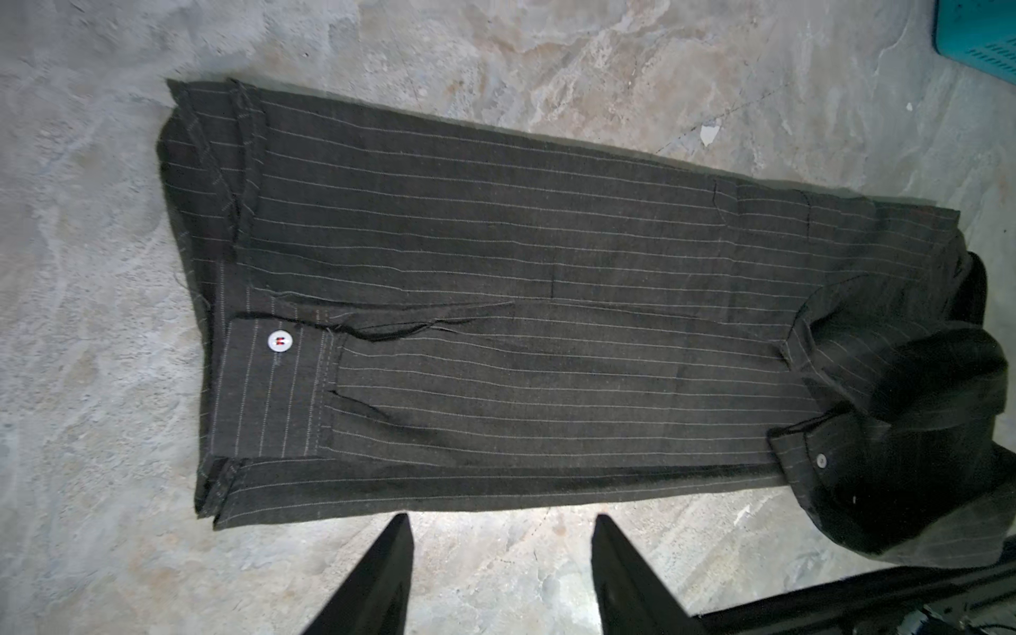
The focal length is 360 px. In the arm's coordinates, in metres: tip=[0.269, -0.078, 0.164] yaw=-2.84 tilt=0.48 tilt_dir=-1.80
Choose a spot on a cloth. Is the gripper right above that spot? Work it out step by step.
Cloth: at (573, 323)
Spot straight below the gripper: (440, 393)
Offset right in the picture: about 0.096 m
Offset up in the picture: about 0.042 m
Picture right, in the arm's axes = (cos(yaw), sin(yaw)) = (cos(-2.84), sin(-2.84)) = (-0.955, -0.297)
Picture up, in the arm's axes = (-sin(yaw), cos(yaw)) = (0.297, -0.955)
Move = offset right * picture right + offset up * picture up = 0.096 * (-0.955, -0.297) + 0.042 * (0.297, -0.955) = (-0.079, -0.069) m
Target = tip + move = (0.269, -0.078) + (-0.079, -0.069) = (0.190, -0.147) m
Length of the move = sqrt((-0.079)^2 + (-0.069)^2) = 0.105 m
Lined up (within 0.02 m)? 0.105 >= 0.02, so no
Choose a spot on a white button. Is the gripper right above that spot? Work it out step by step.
White button: at (280, 340)
Spot straight below the gripper: (440, 393)
Offset right in the picture: about -0.090 m
Offset up in the picture: about 0.037 m
Picture right, in the arm's axes = (cos(yaw), sin(yaw)) = (cos(-2.84), sin(-2.84)) = (-0.955, -0.297)
Picture up, in the arm's axes = (-sin(yaw), cos(yaw)) = (0.297, -0.955)
Move = offset right * picture right + offset up * picture up = -0.090 * (-0.955, -0.297) + 0.037 * (0.297, -0.955) = (0.097, -0.009) m
Target = tip + move = (0.269, -0.078) + (0.097, -0.009) = (0.366, -0.087) m
Length of the move = sqrt(0.097^2 + (-0.009)^2) = 0.097 m
Lined up (within 0.02 m)? 0.097 >= 0.02, so no
